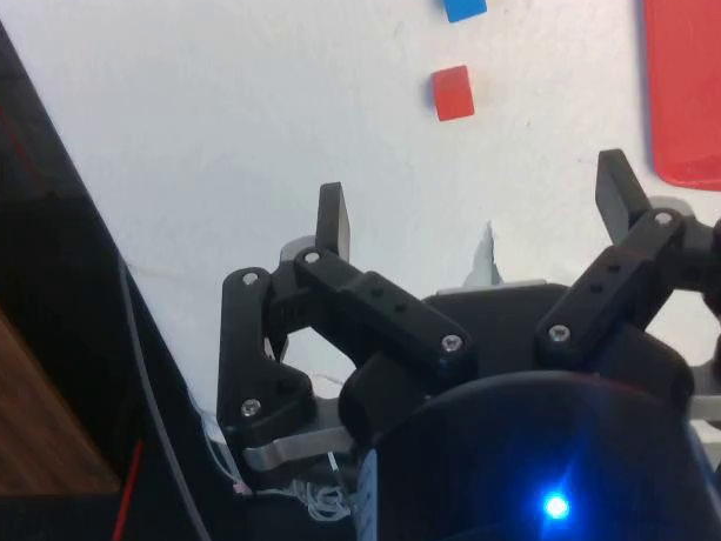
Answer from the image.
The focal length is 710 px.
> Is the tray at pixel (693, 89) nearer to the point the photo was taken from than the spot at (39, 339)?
Yes.
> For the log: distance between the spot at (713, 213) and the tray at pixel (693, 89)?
~14.2 centimeters
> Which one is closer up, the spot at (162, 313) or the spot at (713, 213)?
I'd say the spot at (713, 213).
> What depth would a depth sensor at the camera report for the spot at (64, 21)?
55.9 centimeters, roughly.
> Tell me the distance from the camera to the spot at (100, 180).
Close to 66.3 centimeters.
